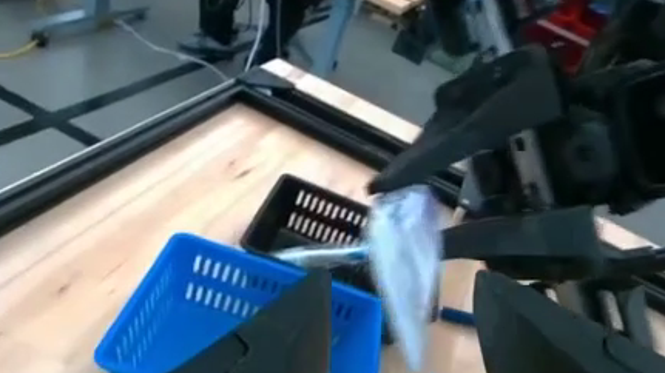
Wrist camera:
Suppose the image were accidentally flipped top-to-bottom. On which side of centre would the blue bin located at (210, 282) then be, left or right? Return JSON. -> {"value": "left"}
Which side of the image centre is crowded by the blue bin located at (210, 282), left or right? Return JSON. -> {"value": "left"}
